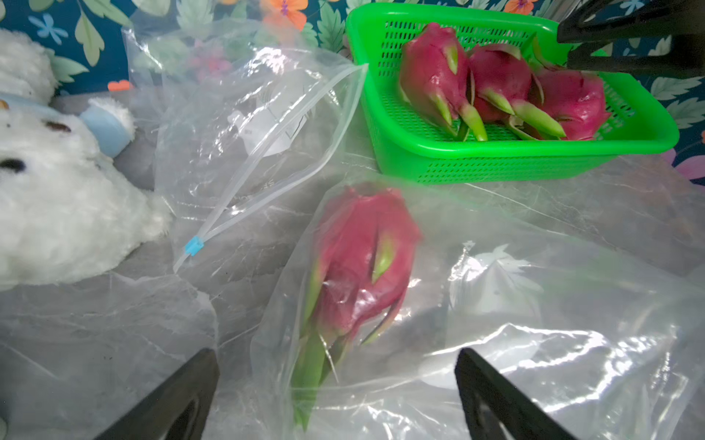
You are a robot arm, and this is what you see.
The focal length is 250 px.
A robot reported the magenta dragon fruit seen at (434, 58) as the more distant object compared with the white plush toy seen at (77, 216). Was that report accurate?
yes
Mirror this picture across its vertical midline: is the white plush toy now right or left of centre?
right
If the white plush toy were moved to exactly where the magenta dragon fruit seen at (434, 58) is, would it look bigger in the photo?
no
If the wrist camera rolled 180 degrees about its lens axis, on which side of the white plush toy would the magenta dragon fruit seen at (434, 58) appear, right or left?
left
